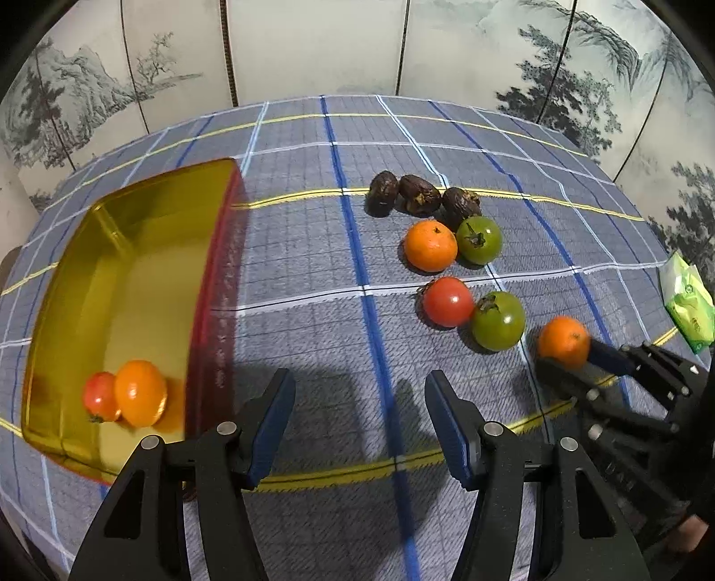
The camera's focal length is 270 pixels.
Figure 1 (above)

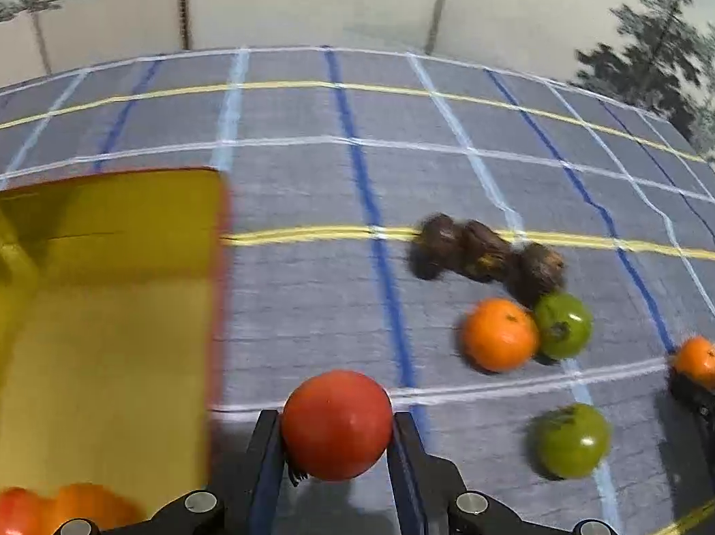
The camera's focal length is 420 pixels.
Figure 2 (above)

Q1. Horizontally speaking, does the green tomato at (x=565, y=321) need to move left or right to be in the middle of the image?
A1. left

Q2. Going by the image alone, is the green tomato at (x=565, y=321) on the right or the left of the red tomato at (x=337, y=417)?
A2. right

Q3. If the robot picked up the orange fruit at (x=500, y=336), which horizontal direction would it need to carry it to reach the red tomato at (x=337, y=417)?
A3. left

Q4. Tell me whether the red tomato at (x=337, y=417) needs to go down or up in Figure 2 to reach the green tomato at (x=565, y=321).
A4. up

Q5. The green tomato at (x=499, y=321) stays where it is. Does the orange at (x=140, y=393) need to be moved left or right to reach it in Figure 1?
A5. right

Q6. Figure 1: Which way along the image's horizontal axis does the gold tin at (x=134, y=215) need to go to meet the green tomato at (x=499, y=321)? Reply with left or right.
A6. right

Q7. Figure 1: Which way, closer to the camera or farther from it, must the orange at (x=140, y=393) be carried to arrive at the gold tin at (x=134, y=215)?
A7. farther

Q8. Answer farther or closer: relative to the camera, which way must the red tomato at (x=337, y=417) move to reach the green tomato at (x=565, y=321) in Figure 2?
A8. farther

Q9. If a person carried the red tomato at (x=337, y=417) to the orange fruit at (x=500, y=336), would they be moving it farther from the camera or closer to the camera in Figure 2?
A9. farther

